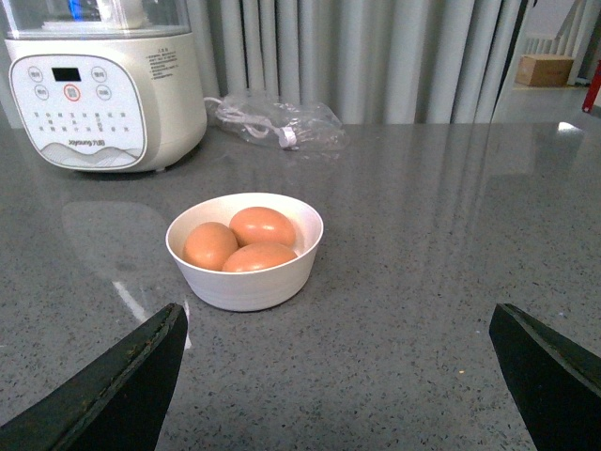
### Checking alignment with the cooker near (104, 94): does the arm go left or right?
left

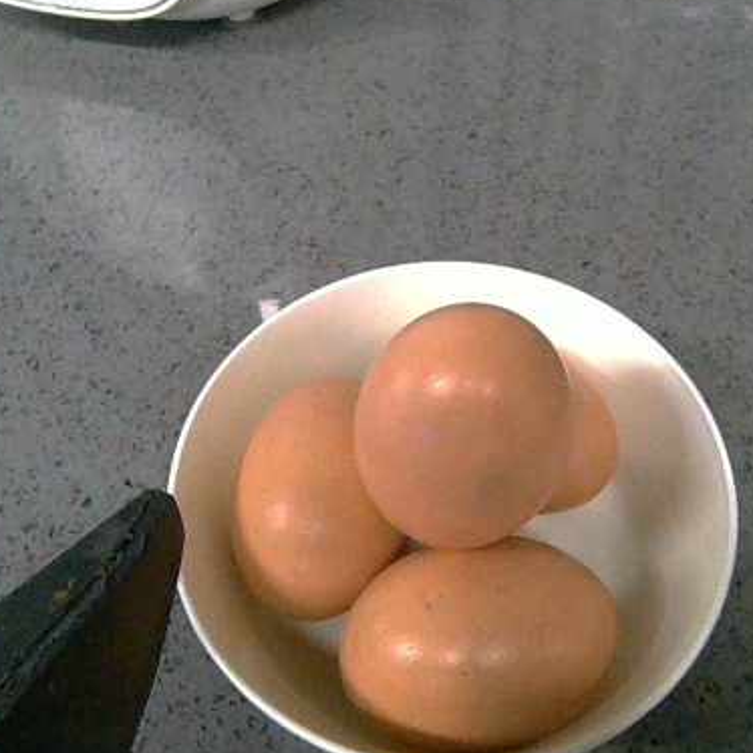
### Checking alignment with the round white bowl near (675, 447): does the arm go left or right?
right

